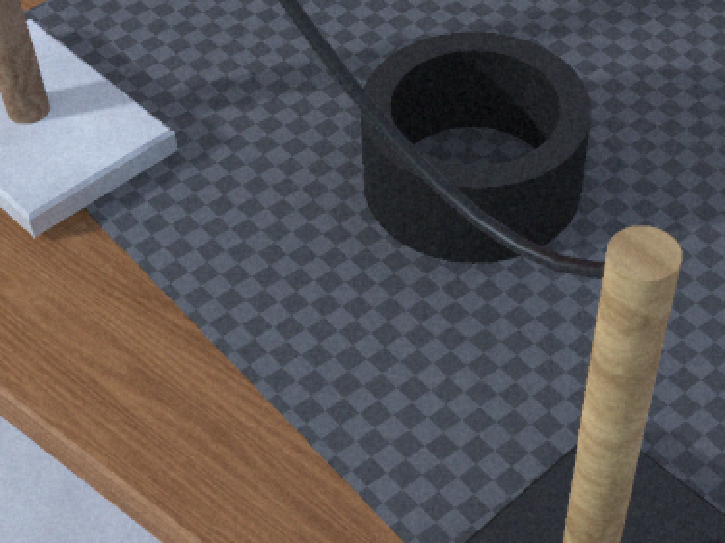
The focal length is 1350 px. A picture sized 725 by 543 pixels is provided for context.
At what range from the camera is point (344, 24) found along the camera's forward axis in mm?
723

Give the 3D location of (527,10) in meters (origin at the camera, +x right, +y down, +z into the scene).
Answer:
(0.088, -0.140, 0.726)

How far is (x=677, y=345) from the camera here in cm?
57.3

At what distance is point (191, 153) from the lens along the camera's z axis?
0.662 meters

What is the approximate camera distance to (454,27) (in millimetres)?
718

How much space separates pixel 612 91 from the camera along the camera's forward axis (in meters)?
0.681

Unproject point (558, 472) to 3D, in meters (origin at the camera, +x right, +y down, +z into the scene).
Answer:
(0.075, 0.077, 0.515)

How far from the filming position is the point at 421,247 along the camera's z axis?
61.0cm

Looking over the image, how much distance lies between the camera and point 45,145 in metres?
0.647

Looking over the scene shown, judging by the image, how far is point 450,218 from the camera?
58.9 cm

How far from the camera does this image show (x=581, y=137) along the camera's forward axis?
59.0cm
